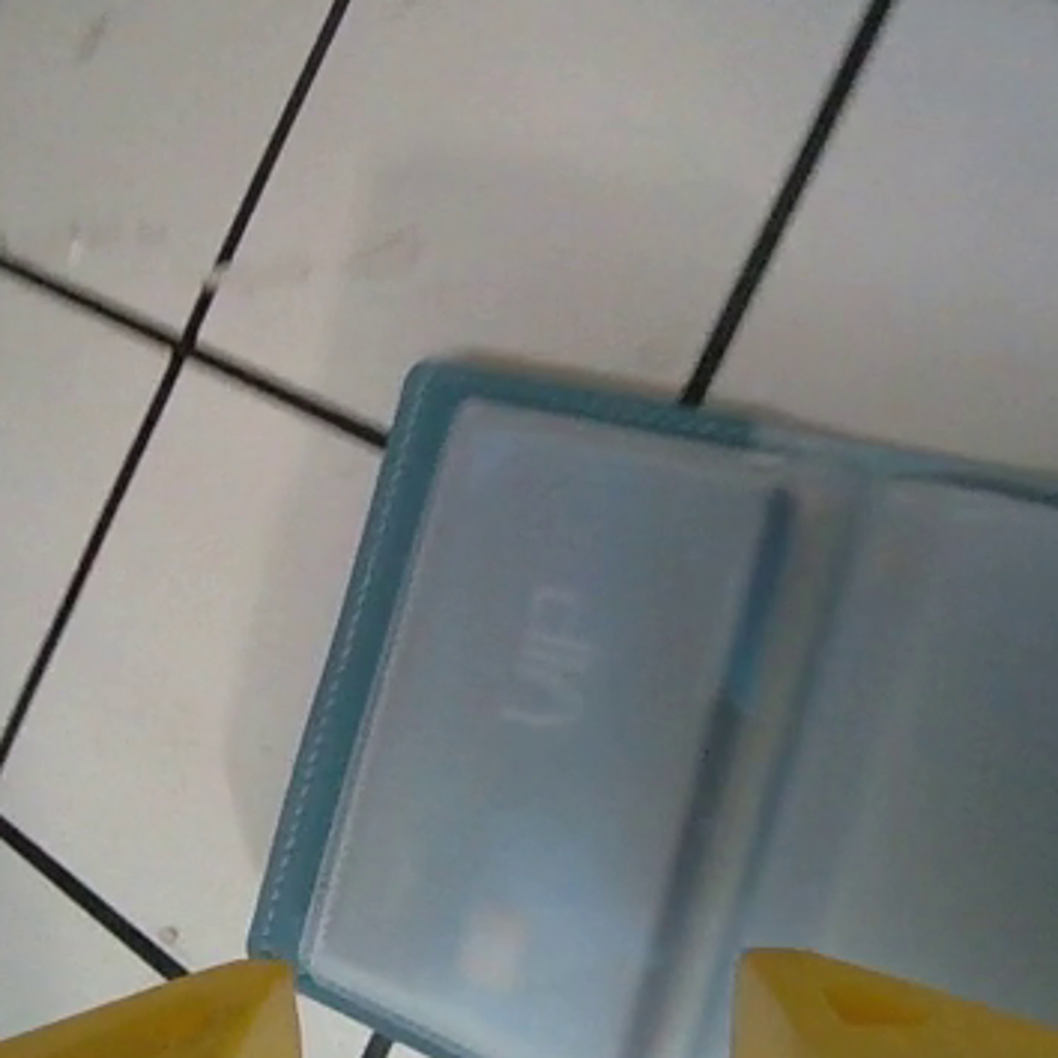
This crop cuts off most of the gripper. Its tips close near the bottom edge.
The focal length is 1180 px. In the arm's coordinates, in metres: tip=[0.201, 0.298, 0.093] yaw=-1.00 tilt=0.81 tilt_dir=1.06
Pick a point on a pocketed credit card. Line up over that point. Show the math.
Pocketed credit card: at (530, 721)
Spot straight below the gripper: (764, 945)
Gap right in the image ≈ -0.030 m
Gap up in the image ≈ 0.032 m
Image right, in the arm's axes = (cos(yaw), sin(yaw)) = (cos(-1.00), sin(-1.00)) = (0.540, -0.841)
Image up, in the arm's axes = (-sin(yaw), cos(yaw)) = (0.841, 0.540)
Move = gap right × image right + gap up × image up = -0.030 × (0.540, -0.841) + 0.032 × (0.841, 0.540) = (0.011, 0.043) m
New position = tip + move = (0.201, 0.298) + (0.011, 0.043) = (0.212, 0.341) m
Length of the move = √(0.011² + 0.043²) = 0.044 m
Lined up before moving (within 0.02 m)? 0.044 ≥ 0.02, so no
